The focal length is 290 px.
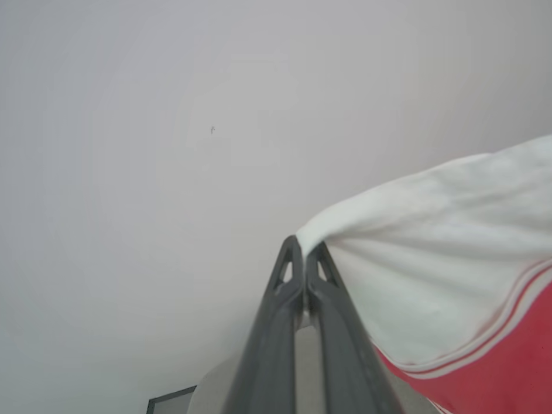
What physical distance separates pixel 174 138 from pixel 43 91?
0.145m

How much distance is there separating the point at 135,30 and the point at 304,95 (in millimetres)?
191

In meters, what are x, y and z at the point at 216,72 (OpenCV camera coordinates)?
(-0.068, -0.153, 0.329)

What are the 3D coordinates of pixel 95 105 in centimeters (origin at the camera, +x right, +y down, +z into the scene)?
(-20.9, -11.7, 34.5)

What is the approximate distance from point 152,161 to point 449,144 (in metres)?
0.417

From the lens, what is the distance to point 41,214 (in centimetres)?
42.9

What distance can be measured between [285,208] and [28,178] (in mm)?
344

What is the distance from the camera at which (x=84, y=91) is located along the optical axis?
0.335m

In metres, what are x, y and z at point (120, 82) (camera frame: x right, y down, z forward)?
(-0.174, -0.139, 0.331)

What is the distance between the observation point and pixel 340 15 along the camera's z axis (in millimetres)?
299

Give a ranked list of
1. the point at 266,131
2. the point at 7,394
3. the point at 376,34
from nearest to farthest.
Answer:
the point at 376,34, the point at 266,131, the point at 7,394

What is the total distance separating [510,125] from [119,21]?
514 mm

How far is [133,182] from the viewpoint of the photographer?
408 mm

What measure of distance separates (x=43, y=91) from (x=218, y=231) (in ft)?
0.900

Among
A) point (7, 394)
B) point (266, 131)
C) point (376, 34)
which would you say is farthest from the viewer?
point (7, 394)

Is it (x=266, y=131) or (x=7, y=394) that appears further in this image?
(x=7, y=394)

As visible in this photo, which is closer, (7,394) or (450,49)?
(450,49)

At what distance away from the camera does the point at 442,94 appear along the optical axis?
1.153 ft

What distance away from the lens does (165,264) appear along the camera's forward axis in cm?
50.0

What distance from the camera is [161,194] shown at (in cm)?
42.0

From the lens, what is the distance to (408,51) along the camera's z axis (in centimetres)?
32.1

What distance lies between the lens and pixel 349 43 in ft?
1.032
